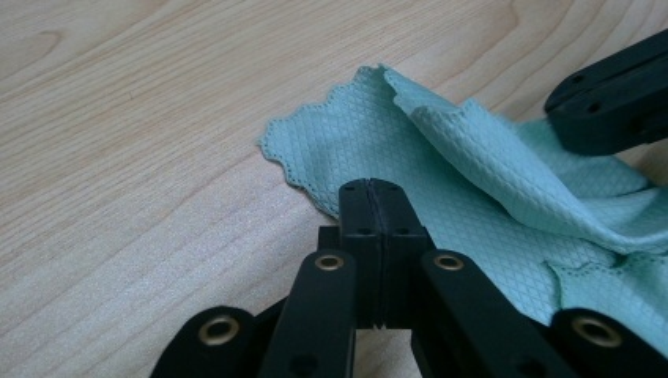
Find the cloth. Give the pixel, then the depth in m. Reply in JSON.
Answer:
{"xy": [473, 196], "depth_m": 0.101}

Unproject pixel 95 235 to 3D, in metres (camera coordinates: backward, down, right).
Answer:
(-0.106, 0.014, -0.075)

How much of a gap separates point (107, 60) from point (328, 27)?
92mm

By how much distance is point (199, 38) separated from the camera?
145mm

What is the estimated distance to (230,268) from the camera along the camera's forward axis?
0.105 m

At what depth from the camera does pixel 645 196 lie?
99mm

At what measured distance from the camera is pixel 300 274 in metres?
0.067

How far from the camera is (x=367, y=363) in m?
0.096

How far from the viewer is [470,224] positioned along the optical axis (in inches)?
3.87

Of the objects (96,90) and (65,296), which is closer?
(65,296)

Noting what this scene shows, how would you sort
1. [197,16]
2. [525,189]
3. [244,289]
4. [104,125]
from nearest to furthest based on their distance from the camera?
[525,189] → [244,289] → [104,125] → [197,16]

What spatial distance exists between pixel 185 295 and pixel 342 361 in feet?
0.230

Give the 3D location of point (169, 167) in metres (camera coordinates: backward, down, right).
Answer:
(-0.118, -0.008, -0.057)

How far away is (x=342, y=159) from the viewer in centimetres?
10.7

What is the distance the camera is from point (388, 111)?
0.112 meters

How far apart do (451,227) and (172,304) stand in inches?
3.31

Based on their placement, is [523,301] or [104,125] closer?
[523,301]

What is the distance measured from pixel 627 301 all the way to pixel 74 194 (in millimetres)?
167
